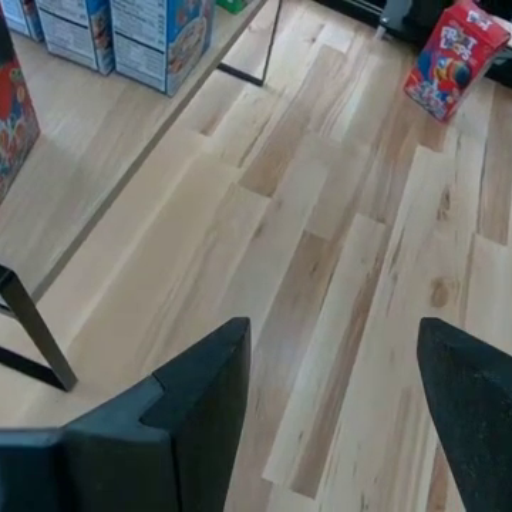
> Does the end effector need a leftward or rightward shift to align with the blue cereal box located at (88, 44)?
Left
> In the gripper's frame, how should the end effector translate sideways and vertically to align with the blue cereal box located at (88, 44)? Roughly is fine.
Left: 15 cm; up: 8 cm
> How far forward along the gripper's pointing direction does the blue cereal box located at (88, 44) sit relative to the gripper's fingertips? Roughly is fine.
22 cm
